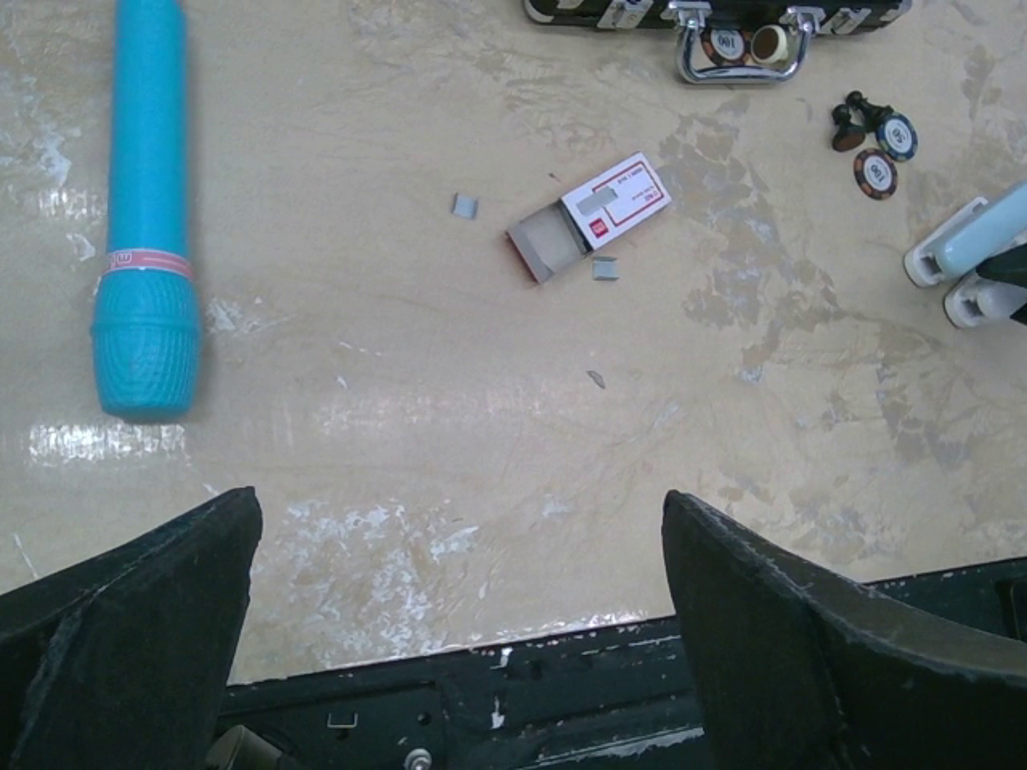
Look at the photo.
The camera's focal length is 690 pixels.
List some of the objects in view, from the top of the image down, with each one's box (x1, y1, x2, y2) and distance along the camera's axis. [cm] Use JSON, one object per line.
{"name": "blue plastic tube", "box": [91, 0, 202, 422], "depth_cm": 29.1}
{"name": "poker chip", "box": [701, 27, 748, 66], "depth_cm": 47.1}
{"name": "poker chip", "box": [876, 112, 918, 162], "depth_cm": 51.6}
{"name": "poker chip", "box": [854, 149, 897, 201], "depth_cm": 50.3}
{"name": "small cardboard box", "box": [507, 152, 671, 282], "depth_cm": 40.2}

